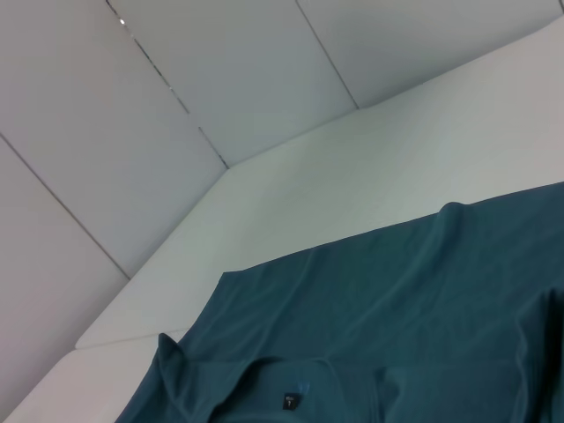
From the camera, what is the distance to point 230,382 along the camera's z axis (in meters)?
0.514

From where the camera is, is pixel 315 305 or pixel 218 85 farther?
pixel 218 85

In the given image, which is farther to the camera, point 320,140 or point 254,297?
point 320,140

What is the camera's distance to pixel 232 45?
3.628ft

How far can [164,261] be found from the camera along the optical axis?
40.93 inches

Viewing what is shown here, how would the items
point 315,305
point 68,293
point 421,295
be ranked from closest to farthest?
point 421,295 < point 315,305 < point 68,293

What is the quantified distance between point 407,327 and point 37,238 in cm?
79.6

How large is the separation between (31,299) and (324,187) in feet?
1.883

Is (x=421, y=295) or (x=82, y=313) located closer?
(x=421, y=295)

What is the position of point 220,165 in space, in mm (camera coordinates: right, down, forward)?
(-165, -121, 1324)

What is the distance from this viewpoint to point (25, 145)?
40.18 inches

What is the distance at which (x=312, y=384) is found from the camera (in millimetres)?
447

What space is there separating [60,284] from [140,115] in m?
0.405

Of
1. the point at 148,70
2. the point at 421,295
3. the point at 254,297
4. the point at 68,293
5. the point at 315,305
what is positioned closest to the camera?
the point at 421,295

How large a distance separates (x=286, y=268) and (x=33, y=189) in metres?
0.599

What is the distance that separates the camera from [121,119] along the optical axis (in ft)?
3.803

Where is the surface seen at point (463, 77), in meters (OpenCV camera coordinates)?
(0.287, -0.221, 0.876)

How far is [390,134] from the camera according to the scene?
0.866 meters

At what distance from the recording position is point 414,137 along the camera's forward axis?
31.37 inches

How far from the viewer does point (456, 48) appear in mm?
921

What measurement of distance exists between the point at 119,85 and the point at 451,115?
2.396 ft

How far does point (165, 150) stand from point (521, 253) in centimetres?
92.8

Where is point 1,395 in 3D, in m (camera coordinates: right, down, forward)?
(-0.483, 0.307, 0.909)
